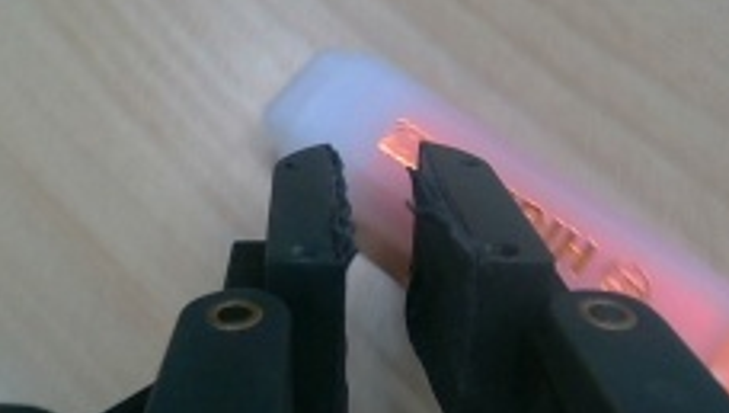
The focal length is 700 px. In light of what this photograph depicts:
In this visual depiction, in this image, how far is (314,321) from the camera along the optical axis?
73 millimetres

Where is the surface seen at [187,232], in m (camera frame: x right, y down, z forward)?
(-0.033, 0.005, 0.126)

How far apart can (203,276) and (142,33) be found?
2.22 inches

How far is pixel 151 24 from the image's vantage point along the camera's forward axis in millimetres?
144

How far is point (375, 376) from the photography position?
0.116 metres

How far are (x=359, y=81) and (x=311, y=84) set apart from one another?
0.043 feet

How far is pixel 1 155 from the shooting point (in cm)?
13.2

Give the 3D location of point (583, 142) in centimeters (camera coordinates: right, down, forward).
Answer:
(4.0, -1.2, 13.1)

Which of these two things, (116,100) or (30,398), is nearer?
(30,398)

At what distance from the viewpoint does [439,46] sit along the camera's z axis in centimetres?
14.0

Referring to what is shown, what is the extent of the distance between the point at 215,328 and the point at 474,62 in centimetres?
9.0

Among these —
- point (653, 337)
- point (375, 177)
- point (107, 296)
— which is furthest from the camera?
point (107, 296)

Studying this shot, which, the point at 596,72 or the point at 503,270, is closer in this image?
the point at 503,270

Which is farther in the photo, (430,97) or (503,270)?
(430,97)

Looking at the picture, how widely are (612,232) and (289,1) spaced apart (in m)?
0.081

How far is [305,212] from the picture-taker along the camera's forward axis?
79 mm

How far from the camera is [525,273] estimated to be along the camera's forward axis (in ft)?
0.235

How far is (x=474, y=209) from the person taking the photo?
0.079 metres

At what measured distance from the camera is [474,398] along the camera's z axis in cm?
7.7

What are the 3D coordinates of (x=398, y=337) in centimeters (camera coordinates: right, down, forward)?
(0.5, 2.1, 11.6)

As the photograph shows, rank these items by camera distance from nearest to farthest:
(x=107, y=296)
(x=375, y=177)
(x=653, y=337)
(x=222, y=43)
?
(x=653, y=337) < (x=375, y=177) < (x=107, y=296) < (x=222, y=43)

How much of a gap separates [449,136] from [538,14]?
4.8 centimetres

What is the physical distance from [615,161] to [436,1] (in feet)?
0.158
